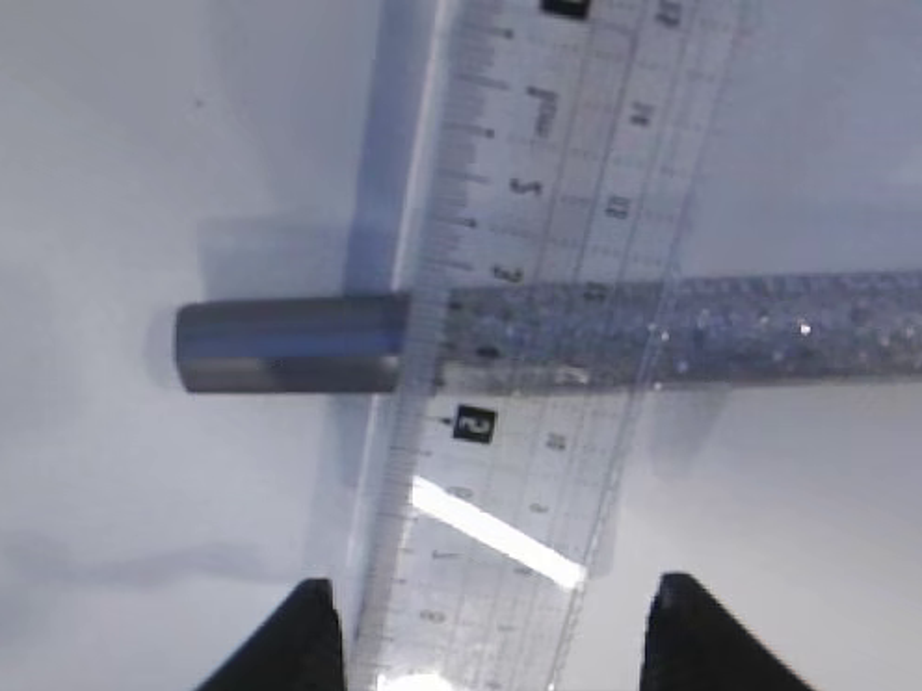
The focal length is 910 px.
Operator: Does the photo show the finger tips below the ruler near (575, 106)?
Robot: Yes.
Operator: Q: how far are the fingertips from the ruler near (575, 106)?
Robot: 6.3 centimeters in a straight line.
